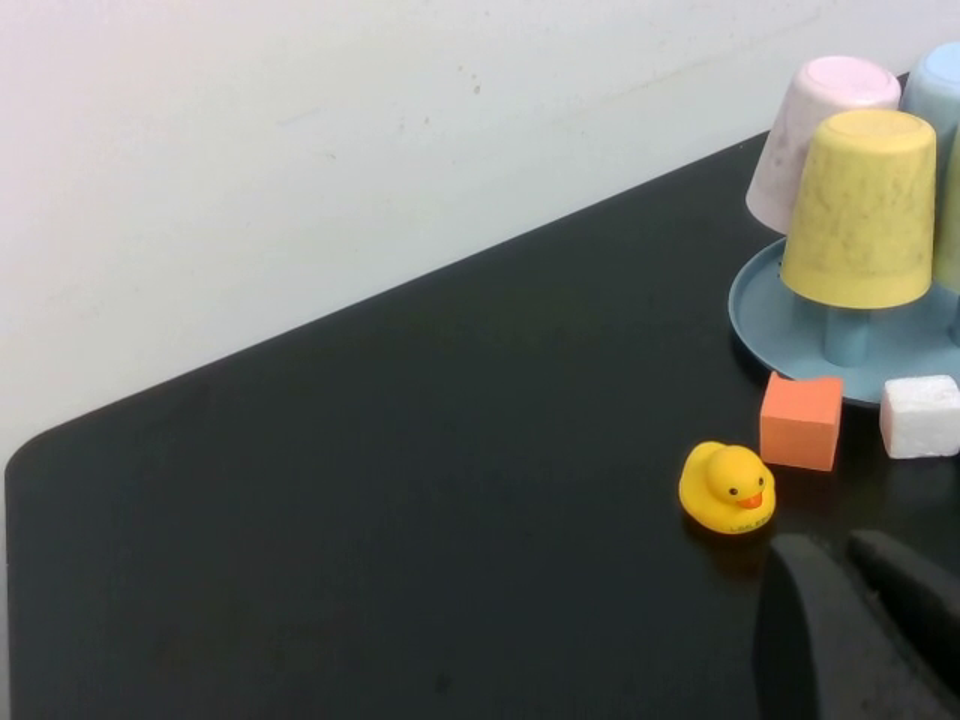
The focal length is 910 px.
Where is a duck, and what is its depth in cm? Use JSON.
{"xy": [728, 494], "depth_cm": 44.2}
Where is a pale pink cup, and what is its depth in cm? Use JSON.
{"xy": [837, 83], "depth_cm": 49.8}
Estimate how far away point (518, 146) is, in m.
0.69
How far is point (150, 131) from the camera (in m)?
0.54
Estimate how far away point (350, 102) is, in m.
0.60
